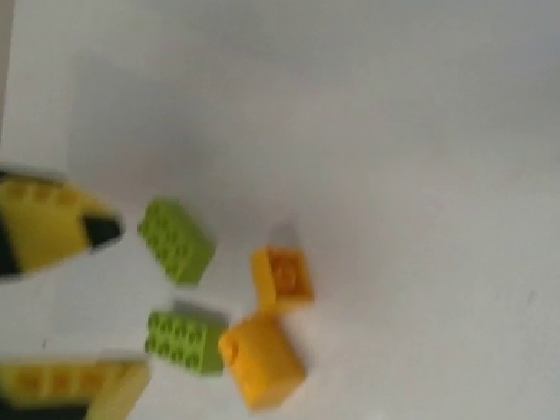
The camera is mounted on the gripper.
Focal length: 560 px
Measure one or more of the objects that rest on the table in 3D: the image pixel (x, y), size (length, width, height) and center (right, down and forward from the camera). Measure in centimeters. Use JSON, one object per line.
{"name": "orange toy block", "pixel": [282, 281], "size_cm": [3.5, 1.6, 3.0], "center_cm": [0.2, 4.0, 31.1]}
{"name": "orange toy block", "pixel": [261, 359], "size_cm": [4.9, 2.6, 3.3], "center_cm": [-0.7, 8.3, 30.9]}

